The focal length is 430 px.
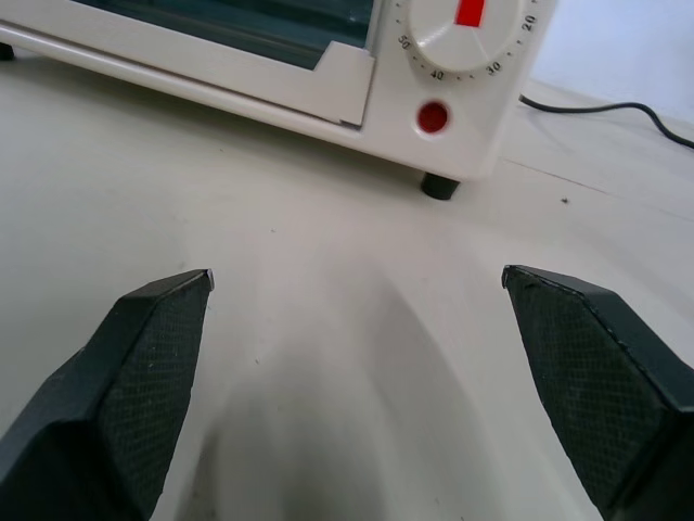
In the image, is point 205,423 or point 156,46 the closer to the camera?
point 205,423

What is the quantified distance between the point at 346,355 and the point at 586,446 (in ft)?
0.239

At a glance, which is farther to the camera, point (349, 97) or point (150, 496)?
point (349, 97)

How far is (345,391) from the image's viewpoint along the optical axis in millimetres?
122

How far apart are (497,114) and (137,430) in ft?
0.554

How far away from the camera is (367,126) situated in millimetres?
187

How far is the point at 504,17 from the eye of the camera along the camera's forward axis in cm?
15.1

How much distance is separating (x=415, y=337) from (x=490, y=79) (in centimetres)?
10.7

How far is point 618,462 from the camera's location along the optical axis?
63mm

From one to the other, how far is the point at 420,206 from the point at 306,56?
0.087 meters

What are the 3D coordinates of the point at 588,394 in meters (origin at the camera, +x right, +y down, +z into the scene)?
(0.041, 0.023, 0.071)

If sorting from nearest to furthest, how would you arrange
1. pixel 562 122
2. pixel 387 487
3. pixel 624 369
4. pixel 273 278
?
pixel 624 369 → pixel 387 487 → pixel 273 278 → pixel 562 122

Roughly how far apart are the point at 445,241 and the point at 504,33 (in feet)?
0.283

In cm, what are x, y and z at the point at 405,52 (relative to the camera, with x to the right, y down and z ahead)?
(2.6, -8.3, 17.1)

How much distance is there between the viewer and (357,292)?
0.509ft

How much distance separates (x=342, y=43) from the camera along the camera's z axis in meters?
0.177

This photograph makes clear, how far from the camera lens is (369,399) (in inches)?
4.73

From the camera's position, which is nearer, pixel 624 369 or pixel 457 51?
pixel 624 369

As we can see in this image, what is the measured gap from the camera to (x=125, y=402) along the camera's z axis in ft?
0.202

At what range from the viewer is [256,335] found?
0.430ft

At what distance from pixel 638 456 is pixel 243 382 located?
91 millimetres

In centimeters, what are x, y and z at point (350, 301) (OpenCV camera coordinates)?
(0.3, 1.5, 15.1)

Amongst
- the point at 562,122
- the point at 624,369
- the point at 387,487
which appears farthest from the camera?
the point at 562,122
